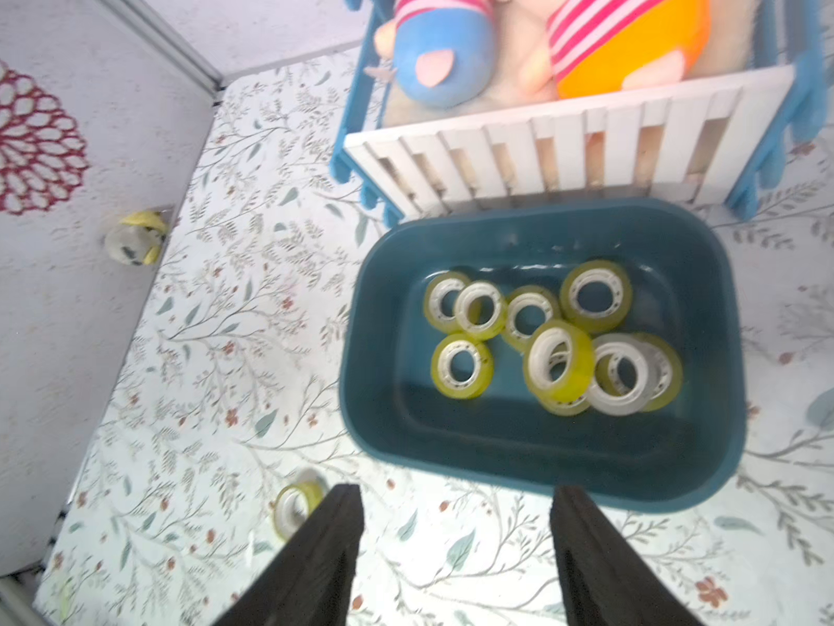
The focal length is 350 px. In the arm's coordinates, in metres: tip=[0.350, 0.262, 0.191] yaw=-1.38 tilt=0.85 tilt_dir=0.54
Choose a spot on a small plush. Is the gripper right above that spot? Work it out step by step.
Small plush: at (440, 40)
Spot straight below the gripper: (542, 464)
Gap right in the image ≈ -0.040 m
Gap up in the image ≈ 0.265 m
Image right, in the arm's axes = (cos(yaw), sin(yaw)) = (cos(-1.38), sin(-1.38)) = (0.190, -0.982)
Image up, in the arm's axes = (-sin(yaw), cos(yaw)) = (0.982, 0.190)
Move = gap right × image right + gap up × image up = -0.040 × (0.190, -0.982) + 0.265 × (0.982, 0.190) = (0.253, 0.090) m
Goal = tip + move = (0.350, 0.262) + (0.253, 0.090) = (0.603, 0.352) m
Distance to move = √(0.253² + 0.090²) = 0.269 m
Lined up (within 0.02 m)? 0.269 ≥ 0.02, so no
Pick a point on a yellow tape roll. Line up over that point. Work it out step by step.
Yellow tape roll: at (461, 389)
Spot straight below the gripper: (542, 464)
Gap right in the image ≈ -0.060 m
Gap up in the image ≈ 0.048 m
Image right, in the arm's axes = (cos(yaw), sin(yaw)) = (cos(-1.38), sin(-1.38)) = (0.190, -0.982)
Image up, in the arm's axes = (-sin(yaw), cos(yaw)) = (0.982, 0.190)
Move = gap right × image right + gap up × image up = -0.060 × (0.190, -0.982) + 0.048 × (0.982, 0.190) = (0.036, 0.068) m
Goal = tip + move = (0.350, 0.262) + (0.036, 0.068) = (0.386, 0.330) m
Distance to move = √(0.036² + 0.068²) = 0.077 m
Lined up before the move (within 0.02 m)? 0.077 ≥ 0.02, so no
